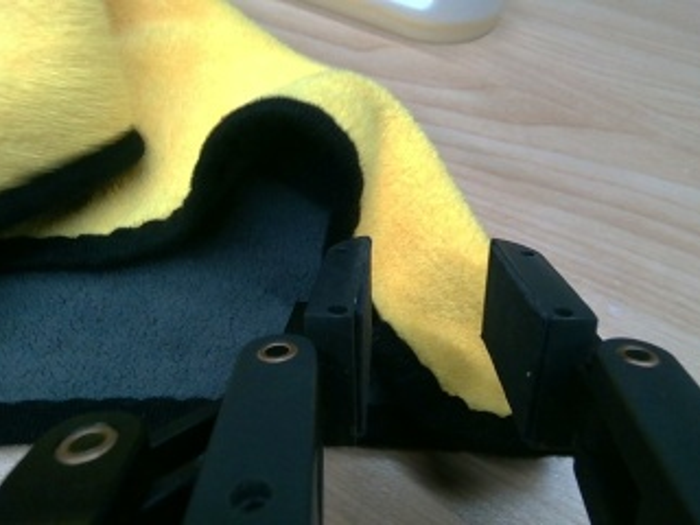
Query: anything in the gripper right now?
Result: Nothing looks clamped yet; the jaws are open with part of the fabric between them.
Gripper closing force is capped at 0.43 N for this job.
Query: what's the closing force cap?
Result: The closing force cap is 0.43 N.
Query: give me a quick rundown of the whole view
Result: A fuzzy cloth, yellow on one side and dark grey on the other with black edging, lies partly folded on a light wood-grain surface. Black gripper jaws reach in from the bottom, open around part of it. A smooth pale object is cut off at the top edge.
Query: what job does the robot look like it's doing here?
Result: It looks like it's about to grasp or fold a two-tone cloth on a table.
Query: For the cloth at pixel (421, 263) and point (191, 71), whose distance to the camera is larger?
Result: Point (191, 71)
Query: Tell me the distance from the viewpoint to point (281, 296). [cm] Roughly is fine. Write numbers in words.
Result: Twelve centimetres
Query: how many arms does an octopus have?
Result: Eight arms
